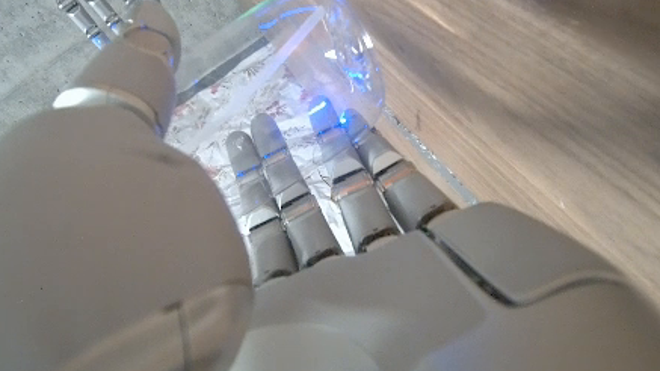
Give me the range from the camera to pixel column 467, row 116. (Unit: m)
The depth is 0.195 m.
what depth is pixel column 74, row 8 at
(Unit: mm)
Around 322 mm.
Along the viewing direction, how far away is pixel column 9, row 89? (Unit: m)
About 0.748 m from the camera.
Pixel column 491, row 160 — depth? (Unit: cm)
About 19.8 cm from the camera.
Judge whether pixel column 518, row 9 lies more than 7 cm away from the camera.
Yep.
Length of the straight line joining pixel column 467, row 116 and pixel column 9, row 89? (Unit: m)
Estimated: 1.001 m.
